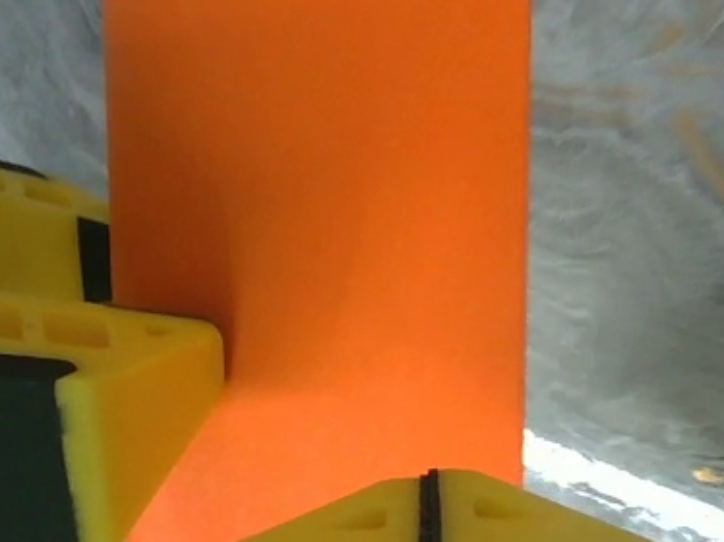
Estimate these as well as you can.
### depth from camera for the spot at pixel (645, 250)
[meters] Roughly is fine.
0.11 m.

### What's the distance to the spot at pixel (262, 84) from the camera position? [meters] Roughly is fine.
0.14 m.

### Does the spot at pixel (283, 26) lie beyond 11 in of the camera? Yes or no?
No.

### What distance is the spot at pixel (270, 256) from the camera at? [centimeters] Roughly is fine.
14 cm.

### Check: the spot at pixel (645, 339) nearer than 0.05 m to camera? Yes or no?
No.

